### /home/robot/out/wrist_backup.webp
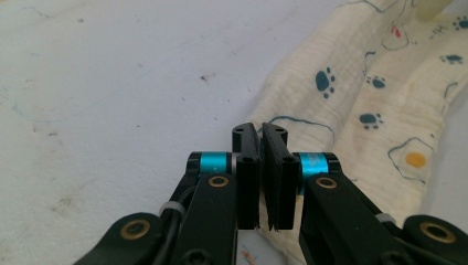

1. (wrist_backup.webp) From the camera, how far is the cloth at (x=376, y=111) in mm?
174 mm
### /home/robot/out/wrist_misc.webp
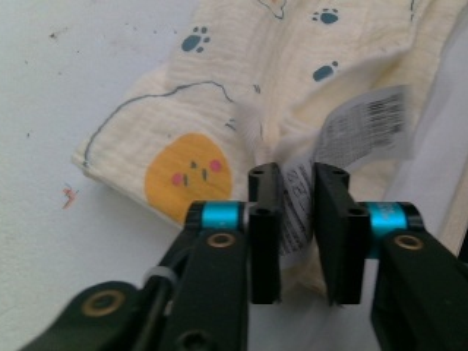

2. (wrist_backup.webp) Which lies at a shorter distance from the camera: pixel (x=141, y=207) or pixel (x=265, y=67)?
Pixel (x=141, y=207)
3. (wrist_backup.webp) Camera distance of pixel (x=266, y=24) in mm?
247 mm
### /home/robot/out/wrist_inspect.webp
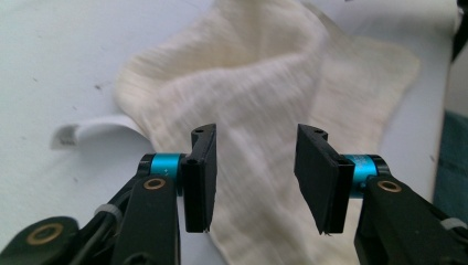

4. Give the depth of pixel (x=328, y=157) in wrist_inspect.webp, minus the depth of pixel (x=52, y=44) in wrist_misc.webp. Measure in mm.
-149 mm
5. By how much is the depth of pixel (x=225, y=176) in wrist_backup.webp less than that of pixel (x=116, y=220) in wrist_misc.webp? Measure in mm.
70 mm
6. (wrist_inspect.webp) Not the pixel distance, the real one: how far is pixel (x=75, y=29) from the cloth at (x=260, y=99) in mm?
238 mm
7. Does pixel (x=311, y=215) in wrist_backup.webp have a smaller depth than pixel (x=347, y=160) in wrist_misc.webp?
Yes
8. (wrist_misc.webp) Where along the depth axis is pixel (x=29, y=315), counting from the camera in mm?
131 mm
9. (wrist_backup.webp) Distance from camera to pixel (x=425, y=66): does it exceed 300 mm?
No
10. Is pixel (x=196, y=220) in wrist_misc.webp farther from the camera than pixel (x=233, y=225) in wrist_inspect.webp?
No
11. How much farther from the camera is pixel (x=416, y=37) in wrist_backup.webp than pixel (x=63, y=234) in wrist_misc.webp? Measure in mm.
79 mm
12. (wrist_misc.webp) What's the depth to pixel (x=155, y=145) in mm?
119 mm
